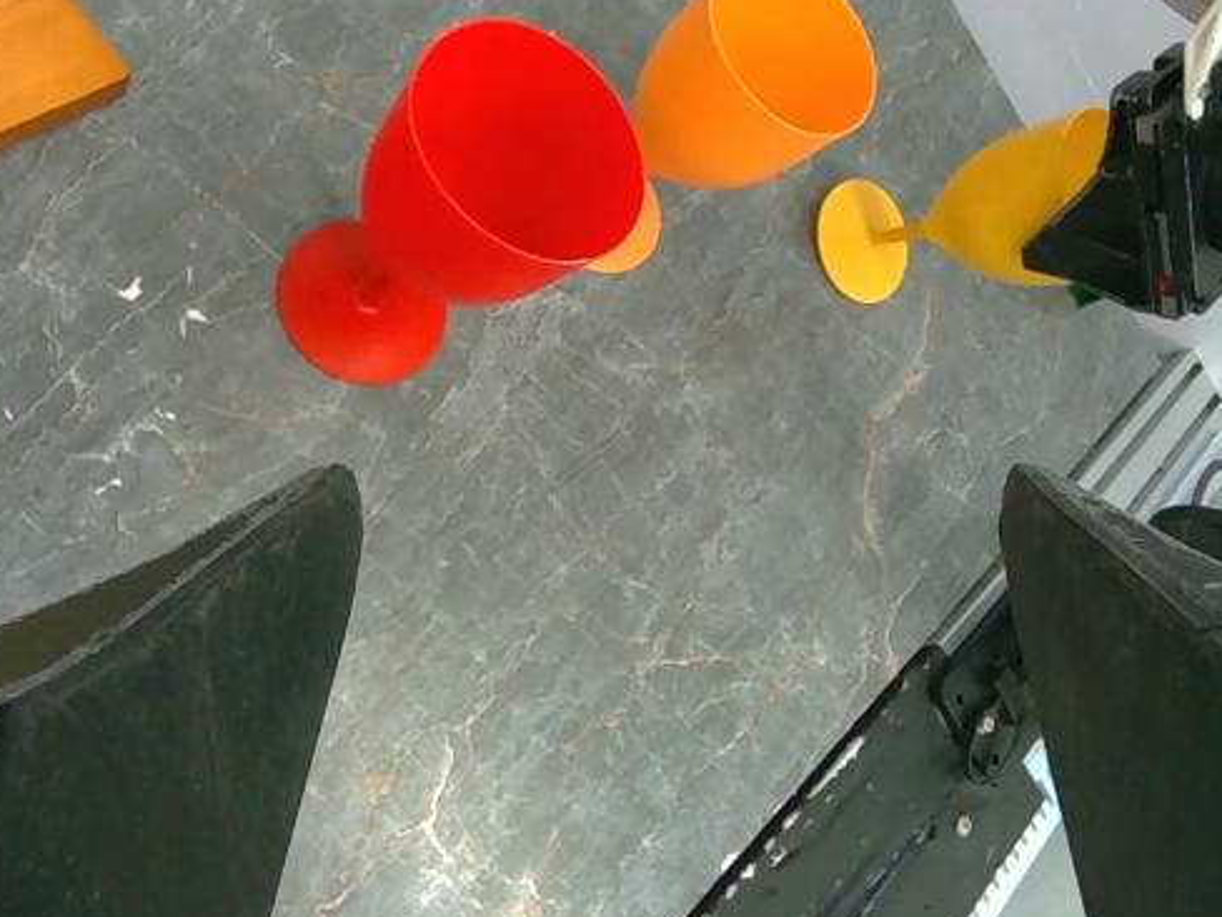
1. Quick one: is the red goblet under 0.053 metres wide?
no
2. Quick one: depth of the red goblet (metres)? Round it.
The red goblet has a depth from the camera of 0.40 metres.
